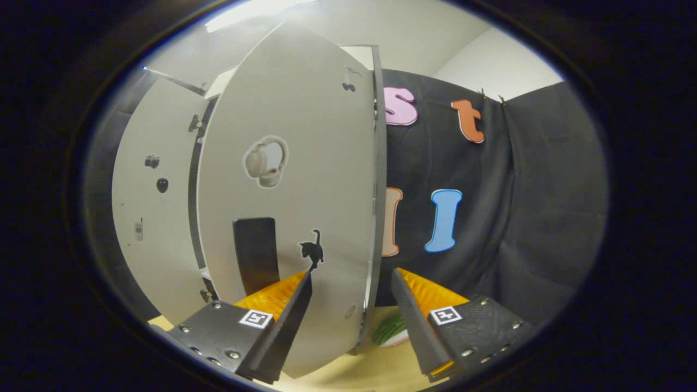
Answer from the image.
Prompt: What's the camera depth reading for pixel <378, 274>, in metres?
Response: 0.298

Prompt: Which one's nearer, pixel <383, 160> or pixel <479, 132>?
Response: pixel <383, 160>

Prompt: How much distance separates the camera from pixel <458, 304>, in metres?
Response: 0.065

Prompt: distance pixel <383, 160> and pixel <479, 132>
I need it in metres.
Response: 0.738

Prompt: distance camera pixel <350, 261>
I need it in metres.
Response: 0.278

Prompt: What distance is pixel <364, 157> from the camera at, in metres?
Response: 0.292

Prompt: Depth estimate for pixel <377, 271>, please. I need it in metres.
Response: 0.298

